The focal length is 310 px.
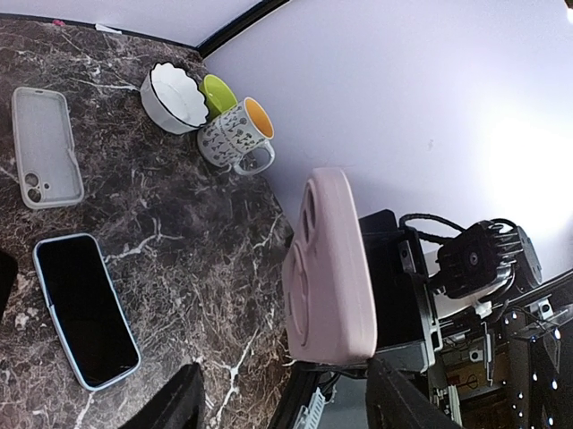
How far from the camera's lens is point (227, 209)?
1.801 ft

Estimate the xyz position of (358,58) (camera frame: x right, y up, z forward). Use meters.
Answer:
(0.190, 0.376, 0.653)

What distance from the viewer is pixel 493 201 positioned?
0.636m

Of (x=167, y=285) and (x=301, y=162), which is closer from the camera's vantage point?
(x=167, y=285)

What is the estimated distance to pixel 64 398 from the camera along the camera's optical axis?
0.194m

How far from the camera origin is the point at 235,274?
19.48 inches

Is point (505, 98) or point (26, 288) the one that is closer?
point (26, 288)

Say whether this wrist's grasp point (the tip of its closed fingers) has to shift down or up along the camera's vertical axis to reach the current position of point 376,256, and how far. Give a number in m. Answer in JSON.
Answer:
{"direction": "up", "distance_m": 0.024}

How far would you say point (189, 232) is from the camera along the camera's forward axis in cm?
43.9

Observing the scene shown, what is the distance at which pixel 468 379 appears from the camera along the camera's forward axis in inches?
189.80

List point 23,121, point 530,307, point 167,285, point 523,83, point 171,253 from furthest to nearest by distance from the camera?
1. point 530,307
2. point 523,83
3. point 171,253
4. point 167,285
5. point 23,121

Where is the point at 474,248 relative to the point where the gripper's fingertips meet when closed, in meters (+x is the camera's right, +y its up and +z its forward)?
(0.111, 0.035, 0.061)

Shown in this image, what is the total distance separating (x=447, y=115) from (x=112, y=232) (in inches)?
27.90

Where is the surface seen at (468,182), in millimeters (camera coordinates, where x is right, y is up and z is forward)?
(461, 80, 648)

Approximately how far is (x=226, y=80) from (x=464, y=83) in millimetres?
609

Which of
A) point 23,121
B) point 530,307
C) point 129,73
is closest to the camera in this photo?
point 23,121

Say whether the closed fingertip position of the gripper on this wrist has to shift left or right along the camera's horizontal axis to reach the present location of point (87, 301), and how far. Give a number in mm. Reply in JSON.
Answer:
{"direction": "left", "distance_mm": 189}

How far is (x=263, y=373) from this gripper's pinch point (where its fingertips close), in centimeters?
40.6

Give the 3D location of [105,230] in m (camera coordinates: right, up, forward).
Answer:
(-0.199, -0.017, 0.313)

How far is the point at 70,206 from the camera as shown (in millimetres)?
282

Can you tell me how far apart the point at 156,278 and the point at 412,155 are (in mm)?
614

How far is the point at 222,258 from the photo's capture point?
48.1 centimetres

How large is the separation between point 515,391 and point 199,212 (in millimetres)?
6624

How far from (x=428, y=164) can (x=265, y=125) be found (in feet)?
1.326

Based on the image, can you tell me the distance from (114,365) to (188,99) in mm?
438

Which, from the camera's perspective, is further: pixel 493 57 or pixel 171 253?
pixel 493 57

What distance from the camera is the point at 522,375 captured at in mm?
3896
